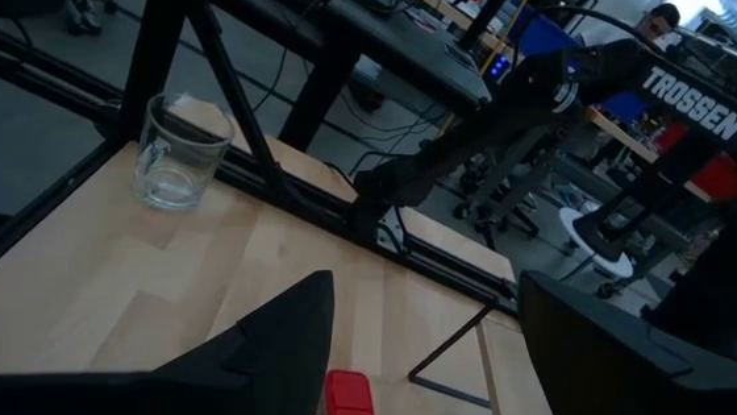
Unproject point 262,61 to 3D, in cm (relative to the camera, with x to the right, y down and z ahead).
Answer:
(-66.9, -92.6, 275.5)

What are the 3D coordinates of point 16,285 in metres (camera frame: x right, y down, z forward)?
(-0.328, 0.073, 0.409)

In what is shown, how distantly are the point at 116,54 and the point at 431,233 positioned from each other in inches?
80.16

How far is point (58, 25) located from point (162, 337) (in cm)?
228.1

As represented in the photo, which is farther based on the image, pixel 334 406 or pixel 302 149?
pixel 302 149

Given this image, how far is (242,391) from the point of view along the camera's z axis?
0.056 metres

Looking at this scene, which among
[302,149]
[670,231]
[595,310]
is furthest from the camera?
[670,231]

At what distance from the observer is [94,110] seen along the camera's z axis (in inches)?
23.66

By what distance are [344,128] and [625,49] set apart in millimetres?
2416

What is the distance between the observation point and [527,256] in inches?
113.68

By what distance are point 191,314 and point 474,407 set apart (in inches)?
15.55

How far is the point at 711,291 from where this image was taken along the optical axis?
1.083 ft

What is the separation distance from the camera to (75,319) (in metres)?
0.412

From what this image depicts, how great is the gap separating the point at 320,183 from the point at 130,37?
2117 mm

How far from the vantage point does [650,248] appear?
2906 mm

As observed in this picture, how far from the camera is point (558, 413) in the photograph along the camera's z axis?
0.084 metres

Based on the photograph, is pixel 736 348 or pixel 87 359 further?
pixel 87 359

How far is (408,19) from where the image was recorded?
3.946 ft

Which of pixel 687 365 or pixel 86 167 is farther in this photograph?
pixel 86 167

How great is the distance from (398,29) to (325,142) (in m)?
1.500

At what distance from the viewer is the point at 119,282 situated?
18.11 inches

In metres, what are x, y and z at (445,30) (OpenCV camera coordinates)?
(0.247, -0.564, 1.367)

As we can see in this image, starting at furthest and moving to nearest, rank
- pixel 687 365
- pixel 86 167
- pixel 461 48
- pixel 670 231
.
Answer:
pixel 670 231 → pixel 461 48 → pixel 86 167 → pixel 687 365
